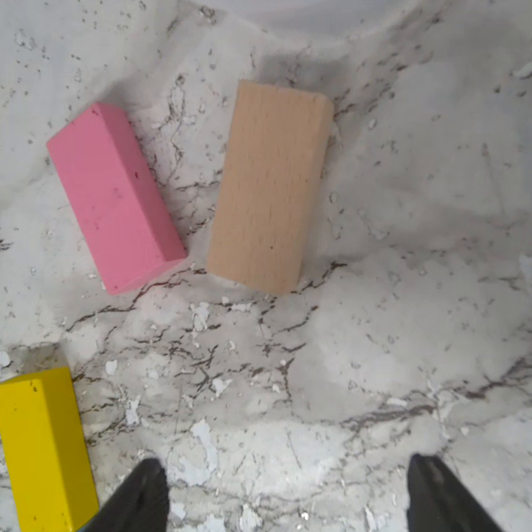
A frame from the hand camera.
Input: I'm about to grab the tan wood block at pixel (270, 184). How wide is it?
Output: Somewhere near 3.2 cm.
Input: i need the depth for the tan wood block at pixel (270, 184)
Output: Looks like 13.3 cm.
